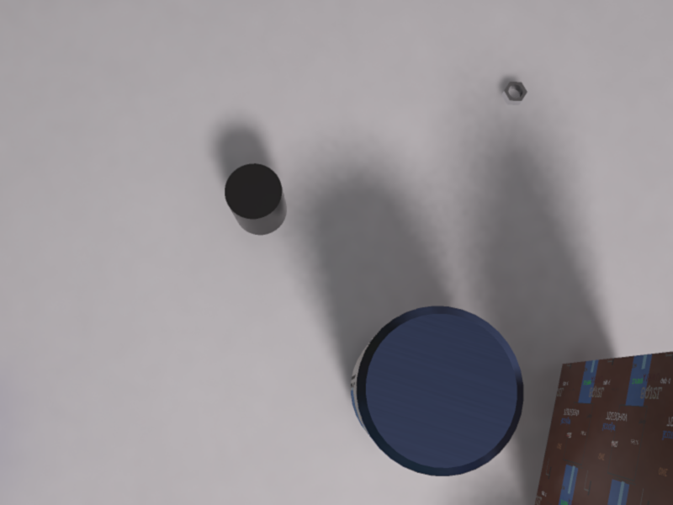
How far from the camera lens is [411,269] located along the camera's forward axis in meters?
0.431

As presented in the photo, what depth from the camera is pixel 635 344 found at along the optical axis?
42.3 centimetres

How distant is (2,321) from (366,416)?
0.798ft

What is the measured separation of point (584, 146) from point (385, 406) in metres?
0.235

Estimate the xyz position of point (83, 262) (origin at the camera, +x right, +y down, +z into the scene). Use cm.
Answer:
(-15.3, 0.6, 43.1)

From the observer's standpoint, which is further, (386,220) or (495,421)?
(386,220)

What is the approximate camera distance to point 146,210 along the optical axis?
1.433 feet

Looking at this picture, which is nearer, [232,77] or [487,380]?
[487,380]

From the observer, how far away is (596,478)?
0.326 metres

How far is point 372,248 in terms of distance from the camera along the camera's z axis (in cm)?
43.3

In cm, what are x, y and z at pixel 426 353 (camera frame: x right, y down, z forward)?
(3.9, 4.4, 31.2)

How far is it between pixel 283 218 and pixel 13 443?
0.668ft

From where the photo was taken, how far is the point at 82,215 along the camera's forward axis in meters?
0.436

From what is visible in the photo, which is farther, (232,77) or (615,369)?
(232,77)

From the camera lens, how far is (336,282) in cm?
42.9

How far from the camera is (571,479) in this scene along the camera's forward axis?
0.357m

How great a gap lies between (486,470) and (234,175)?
0.729ft
